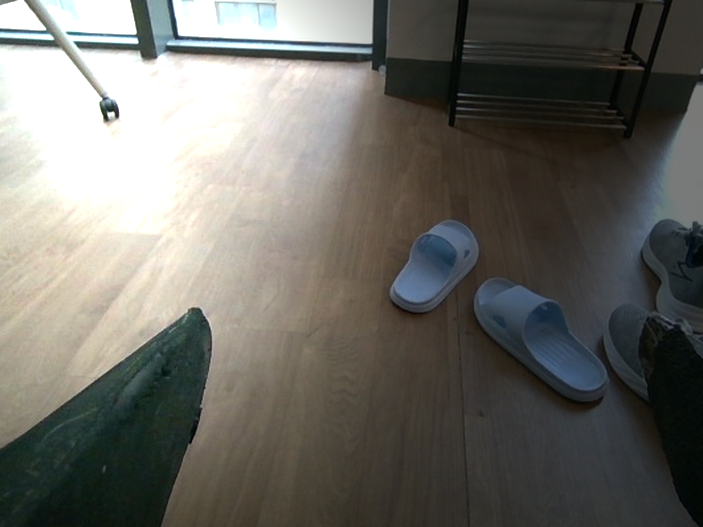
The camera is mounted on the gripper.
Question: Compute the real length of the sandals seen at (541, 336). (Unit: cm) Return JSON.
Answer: {"result_cm": 22}

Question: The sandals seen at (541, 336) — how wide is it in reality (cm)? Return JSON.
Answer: {"result_cm": 9}

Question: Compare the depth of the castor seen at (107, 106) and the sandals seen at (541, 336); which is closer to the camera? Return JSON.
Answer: {"result": "sandals"}

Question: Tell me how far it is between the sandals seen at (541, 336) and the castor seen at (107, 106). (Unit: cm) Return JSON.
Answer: {"result_cm": 133}

